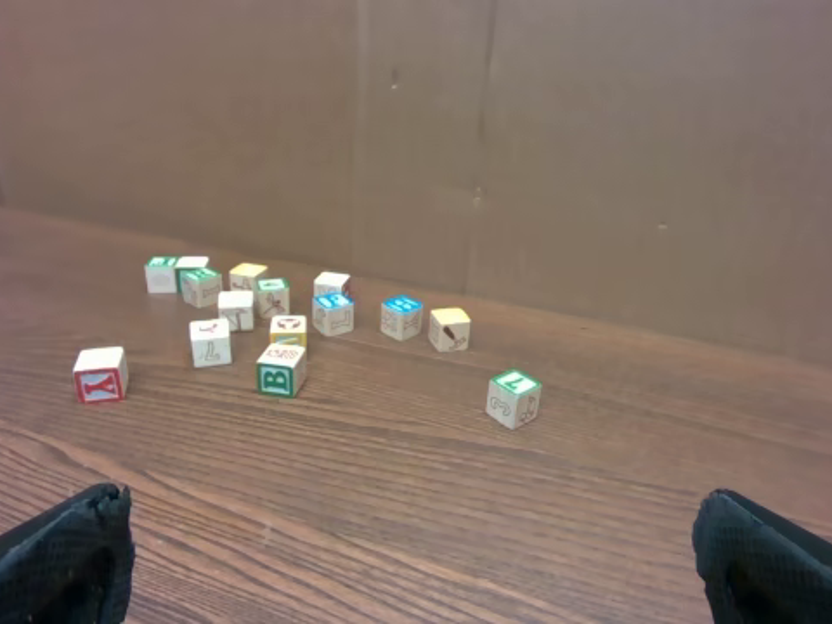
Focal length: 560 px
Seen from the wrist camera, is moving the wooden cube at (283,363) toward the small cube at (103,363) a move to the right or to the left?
Left
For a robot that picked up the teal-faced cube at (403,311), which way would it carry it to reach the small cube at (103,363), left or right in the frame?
Left
